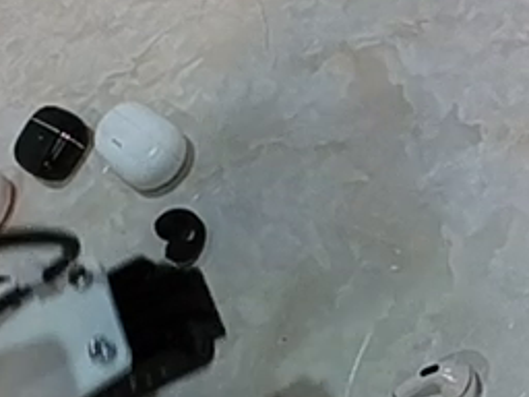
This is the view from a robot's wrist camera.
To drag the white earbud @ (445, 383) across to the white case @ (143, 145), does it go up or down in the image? up
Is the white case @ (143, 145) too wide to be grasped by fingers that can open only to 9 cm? No
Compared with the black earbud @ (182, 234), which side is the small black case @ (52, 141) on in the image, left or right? left
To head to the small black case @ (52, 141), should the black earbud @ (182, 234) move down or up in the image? up
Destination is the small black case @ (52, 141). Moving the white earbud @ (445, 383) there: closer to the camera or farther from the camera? farther
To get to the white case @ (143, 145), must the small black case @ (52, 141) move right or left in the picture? right
